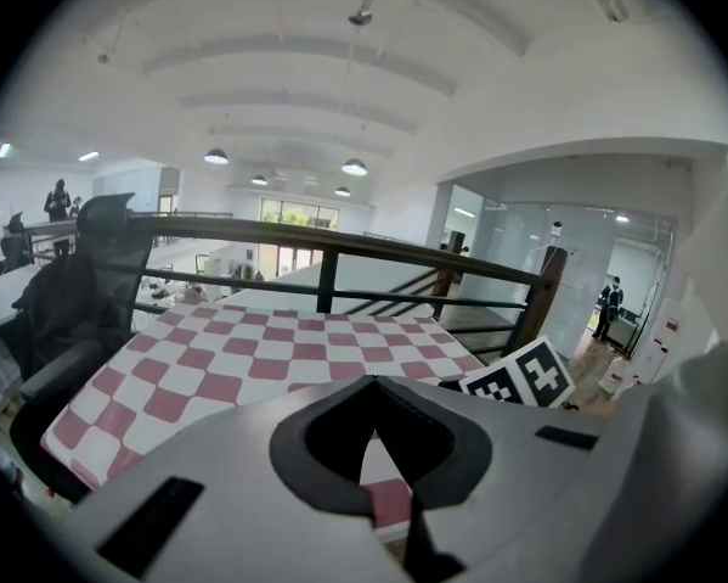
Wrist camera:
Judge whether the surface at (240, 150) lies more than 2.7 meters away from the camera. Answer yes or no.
Yes

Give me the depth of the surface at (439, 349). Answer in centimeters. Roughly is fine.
53 centimeters

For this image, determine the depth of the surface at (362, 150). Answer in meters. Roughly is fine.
4.17 meters

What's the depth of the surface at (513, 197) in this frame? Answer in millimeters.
2657 millimeters

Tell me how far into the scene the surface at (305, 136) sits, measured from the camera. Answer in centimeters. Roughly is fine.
371 centimeters

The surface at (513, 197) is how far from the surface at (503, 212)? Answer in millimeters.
610 millimeters

